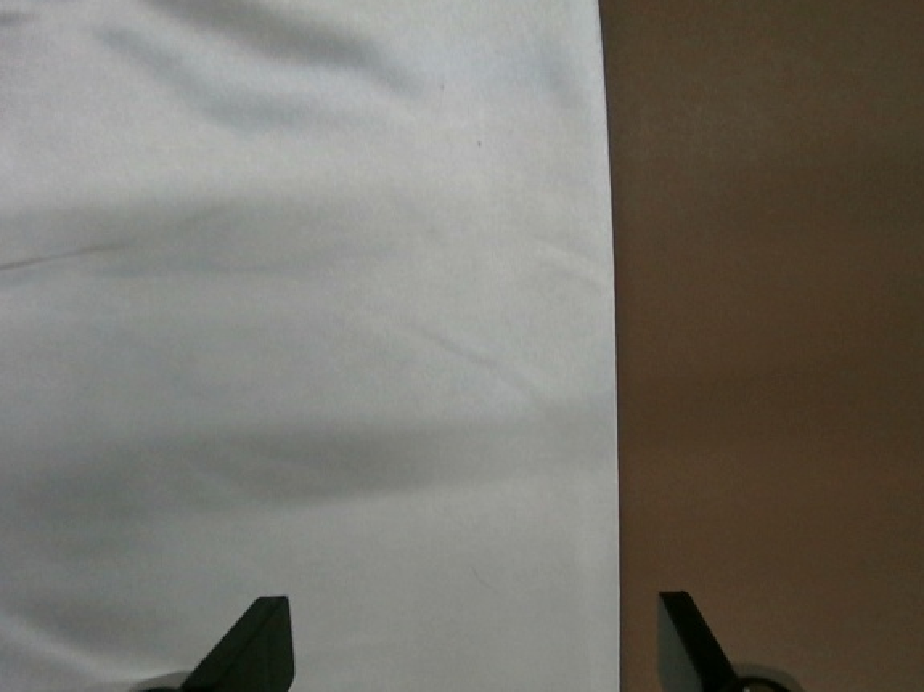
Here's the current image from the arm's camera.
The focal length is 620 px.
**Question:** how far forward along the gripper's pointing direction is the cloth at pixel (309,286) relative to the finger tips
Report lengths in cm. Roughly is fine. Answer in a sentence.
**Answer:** Along the tool axis, the cloth at pixel (309,286) sits beyond the tool tip by 10 cm.

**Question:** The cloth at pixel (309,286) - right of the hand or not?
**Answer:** no

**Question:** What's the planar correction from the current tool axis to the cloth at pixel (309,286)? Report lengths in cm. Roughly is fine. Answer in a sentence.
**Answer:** To center the cloth at pixel (309,286) on the tool axis, the gripper moves 7 cm left and 9 cm up.

